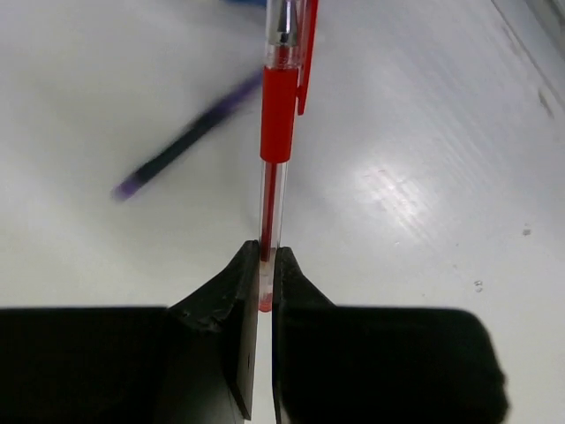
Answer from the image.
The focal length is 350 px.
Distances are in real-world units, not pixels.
1. Any idea how far the spot at pixel 547,338 is from the spot at pixel 162,191?
about 25.1 centimetres
2. Is the camera more than 34 centimetres away from the spot at pixel 418,39?
no
3. Please report the distance between the lens and the spot at pixel 162,191.
about 19.3 centimetres
4. Give the 3D distance separating the spot at pixel 181,261 and the spot at pixel 418,39.
about 17.2 centimetres
5. Straight-line distance, the spot at pixel 425,230 to the spot at pixel 536,178?
about 5.9 centimetres
6. Depth of the spot at pixel 181,261 from the viewer?
about 21.1 centimetres
7. The spot at pixel 536,178 or the spot at pixel 547,338: which one is farther away from the camera?
the spot at pixel 547,338
8. camera to the spot at pixel 425,230 distance pls
about 19.0 centimetres
